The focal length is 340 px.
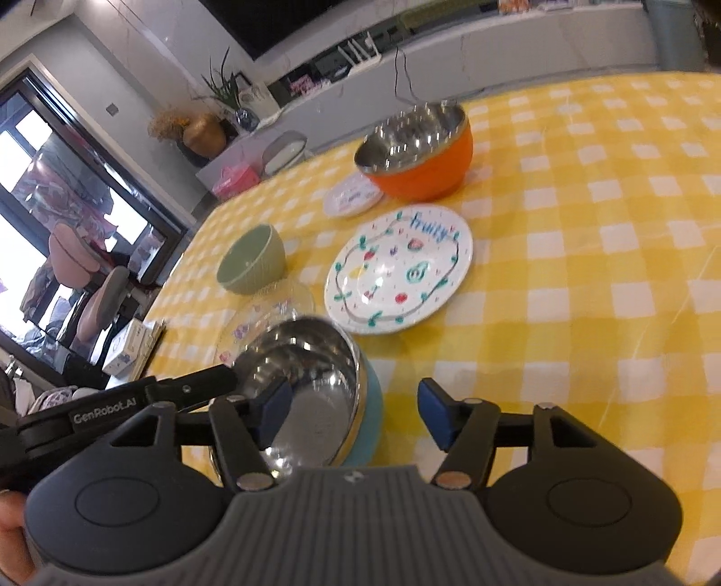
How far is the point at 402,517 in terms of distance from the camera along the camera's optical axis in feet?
0.155

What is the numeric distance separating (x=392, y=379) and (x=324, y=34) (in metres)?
1.908

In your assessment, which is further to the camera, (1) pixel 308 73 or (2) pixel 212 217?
(1) pixel 308 73

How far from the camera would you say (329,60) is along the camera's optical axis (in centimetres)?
151.9

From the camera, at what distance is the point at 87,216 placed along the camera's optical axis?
2022 millimetres

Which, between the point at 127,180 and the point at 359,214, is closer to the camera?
the point at 359,214

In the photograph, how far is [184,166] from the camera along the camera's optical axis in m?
2.326

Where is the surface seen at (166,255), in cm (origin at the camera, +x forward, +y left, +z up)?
(232.9, 149.6, 38.2)

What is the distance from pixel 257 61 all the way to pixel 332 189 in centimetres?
185.3

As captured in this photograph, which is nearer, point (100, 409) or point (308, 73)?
point (100, 409)

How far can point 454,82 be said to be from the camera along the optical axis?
1.268 m

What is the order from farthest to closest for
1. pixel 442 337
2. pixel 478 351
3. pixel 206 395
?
pixel 442 337, pixel 478 351, pixel 206 395

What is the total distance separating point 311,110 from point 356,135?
0.957 feet

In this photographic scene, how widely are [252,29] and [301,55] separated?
340 mm

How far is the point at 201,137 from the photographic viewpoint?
197.0 centimetres

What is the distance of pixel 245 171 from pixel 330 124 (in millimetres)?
653

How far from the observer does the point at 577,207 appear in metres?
0.225

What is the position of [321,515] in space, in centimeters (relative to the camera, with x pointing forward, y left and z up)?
(4.7, 0.6, -3.5)

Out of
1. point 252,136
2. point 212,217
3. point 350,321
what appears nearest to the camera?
point 350,321

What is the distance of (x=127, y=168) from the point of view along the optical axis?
197.1 cm

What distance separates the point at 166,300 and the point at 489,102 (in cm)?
68.3

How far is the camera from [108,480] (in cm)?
4.6

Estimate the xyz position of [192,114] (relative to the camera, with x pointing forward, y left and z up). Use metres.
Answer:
(2.026, 1.239, 1.426)
